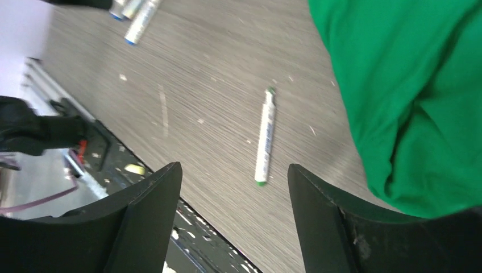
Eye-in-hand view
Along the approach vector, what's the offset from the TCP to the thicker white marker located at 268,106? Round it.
12 centimetres
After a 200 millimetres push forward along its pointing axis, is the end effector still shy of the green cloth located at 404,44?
No
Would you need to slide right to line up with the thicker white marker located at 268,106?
Yes
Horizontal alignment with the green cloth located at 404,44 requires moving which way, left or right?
Right
